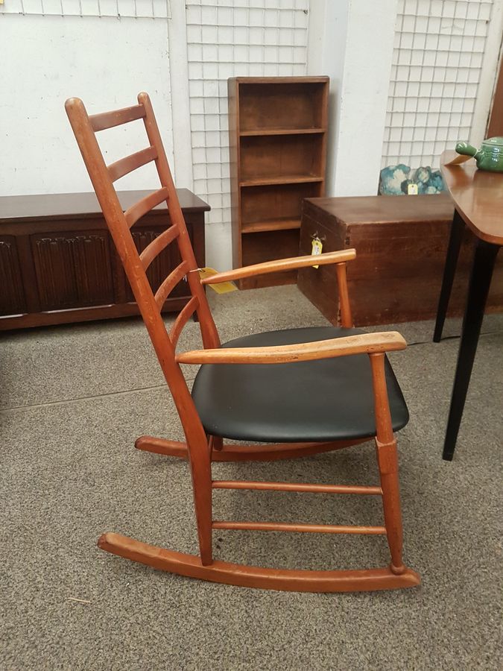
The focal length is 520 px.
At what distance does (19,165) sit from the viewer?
2443mm

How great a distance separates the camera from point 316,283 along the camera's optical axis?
2551mm

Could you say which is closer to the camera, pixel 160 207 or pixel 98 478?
pixel 98 478

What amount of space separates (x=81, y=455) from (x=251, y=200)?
172 centimetres

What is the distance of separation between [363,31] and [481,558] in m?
2.32

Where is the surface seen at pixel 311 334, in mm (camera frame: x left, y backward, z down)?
(-154, -1317, -3)

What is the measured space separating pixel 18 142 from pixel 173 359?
1967 mm

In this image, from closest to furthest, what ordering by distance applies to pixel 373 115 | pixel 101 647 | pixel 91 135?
pixel 91 135 → pixel 101 647 → pixel 373 115

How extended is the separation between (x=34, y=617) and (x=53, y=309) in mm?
1457

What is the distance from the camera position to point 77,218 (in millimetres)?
2141

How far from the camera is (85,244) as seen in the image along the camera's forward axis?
7.25 ft

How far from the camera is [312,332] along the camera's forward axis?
4.38ft

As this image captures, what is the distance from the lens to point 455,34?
9.23 feet

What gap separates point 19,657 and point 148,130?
112 centimetres

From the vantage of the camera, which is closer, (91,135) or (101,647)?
(91,135)

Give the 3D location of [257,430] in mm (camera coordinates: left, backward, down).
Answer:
(-12, -1007, 185)

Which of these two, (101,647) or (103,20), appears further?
(103,20)

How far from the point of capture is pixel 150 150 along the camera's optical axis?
1.15 m

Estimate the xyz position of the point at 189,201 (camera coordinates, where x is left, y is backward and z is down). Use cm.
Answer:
(28, -233, -60)

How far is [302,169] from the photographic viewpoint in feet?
9.20

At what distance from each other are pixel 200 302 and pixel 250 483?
18.2 inches

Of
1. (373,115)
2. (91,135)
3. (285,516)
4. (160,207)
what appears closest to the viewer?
(91,135)

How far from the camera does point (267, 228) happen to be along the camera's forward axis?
2740 mm
